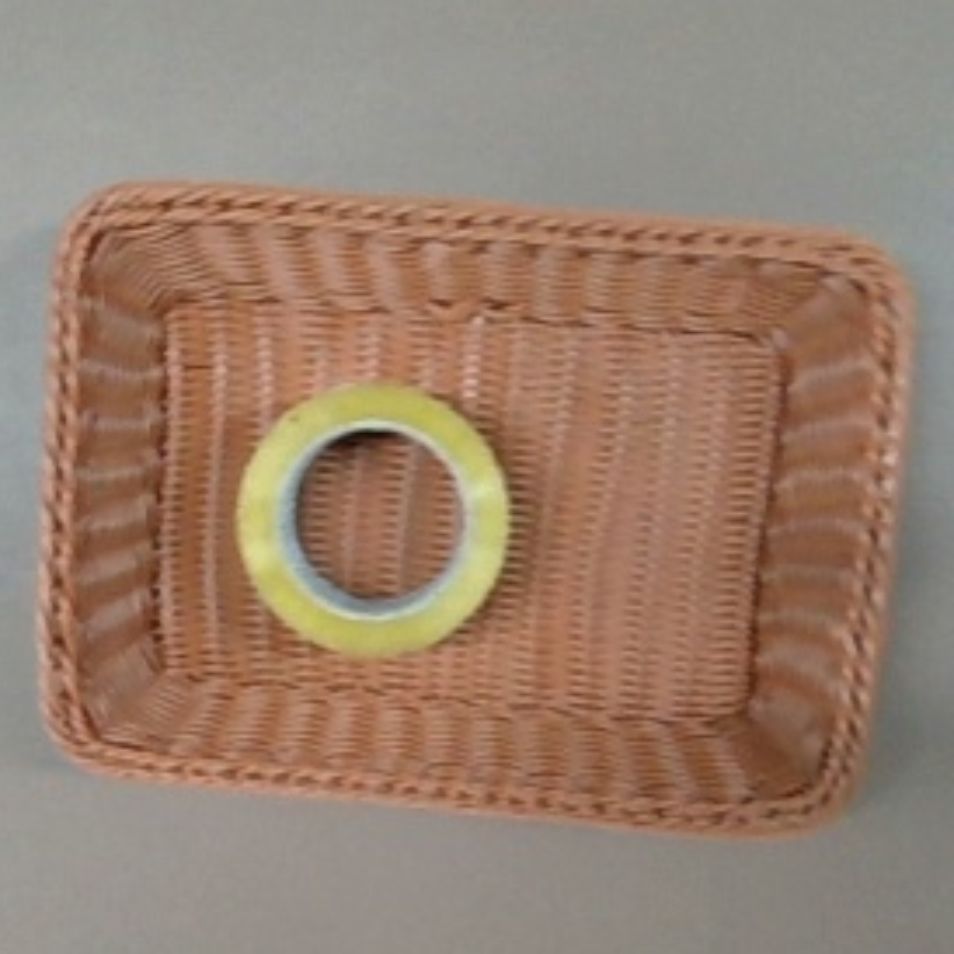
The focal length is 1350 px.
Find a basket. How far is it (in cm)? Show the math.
Location: (684, 388)
Edge pixels: (46, 473), (889, 542)
Size in pixels = sqrt((889 - 46)^2 + (542 - 473)^2) = 846 px
Actual size ≈ 34.6 cm
Distance from the camera = focal length * actual size / size in pixels = 1350 * 34.6 / 846 = 55.2 cm
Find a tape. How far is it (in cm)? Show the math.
Location: (349, 624)
Edge pixels: (238, 520), (510, 520)
Size in pixels = 510 - 238 = 272 px
Actual size ≈ 11.4 cm
Distance from the camera = focal length * actual size / size in pixels = 1350 * 11.4 / 272 = 56.6 cm
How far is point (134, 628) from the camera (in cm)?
61.6
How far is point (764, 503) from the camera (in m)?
0.600
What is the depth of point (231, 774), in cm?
58.4
